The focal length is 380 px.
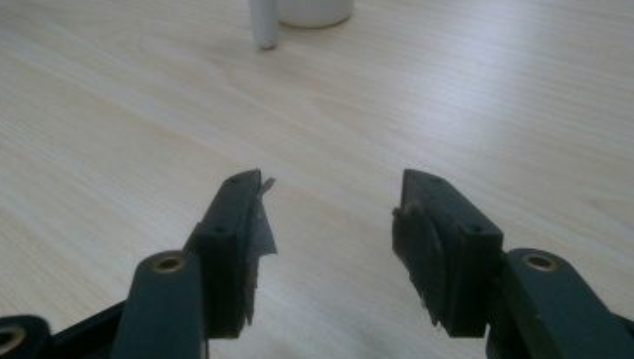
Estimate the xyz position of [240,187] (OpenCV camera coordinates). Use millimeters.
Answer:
(-19, 2, 91)

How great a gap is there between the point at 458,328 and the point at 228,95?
19.1cm

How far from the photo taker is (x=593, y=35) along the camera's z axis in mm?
282

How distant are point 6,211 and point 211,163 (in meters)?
0.096

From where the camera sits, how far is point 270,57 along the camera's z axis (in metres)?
0.259

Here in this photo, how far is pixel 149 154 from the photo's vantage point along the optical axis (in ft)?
0.632

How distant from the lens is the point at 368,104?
223mm

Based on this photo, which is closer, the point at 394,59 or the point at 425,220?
the point at 425,220

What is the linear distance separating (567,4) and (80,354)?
400 mm

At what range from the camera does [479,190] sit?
0.178m

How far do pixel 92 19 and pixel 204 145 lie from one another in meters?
0.204

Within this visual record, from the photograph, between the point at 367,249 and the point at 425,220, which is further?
the point at 367,249

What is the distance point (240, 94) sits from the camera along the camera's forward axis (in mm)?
230

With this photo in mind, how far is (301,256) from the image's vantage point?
0.153 metres

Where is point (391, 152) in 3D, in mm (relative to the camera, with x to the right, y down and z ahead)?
(38, -14, 195)

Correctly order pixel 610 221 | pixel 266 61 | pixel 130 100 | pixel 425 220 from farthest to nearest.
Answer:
pixel 266 61
pixel 130 100
pixel 610 221
pixel 425 220

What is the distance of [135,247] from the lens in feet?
0.507

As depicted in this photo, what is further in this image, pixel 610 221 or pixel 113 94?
pixel 113 94

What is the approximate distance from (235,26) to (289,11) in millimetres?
46

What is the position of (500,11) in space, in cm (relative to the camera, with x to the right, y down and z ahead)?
(14.9, -13.8, 31.0)

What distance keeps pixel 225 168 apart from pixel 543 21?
27.5cm

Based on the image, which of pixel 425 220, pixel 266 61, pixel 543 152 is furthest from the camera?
pixel 266 61

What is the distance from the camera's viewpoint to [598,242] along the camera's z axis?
15.9 cm
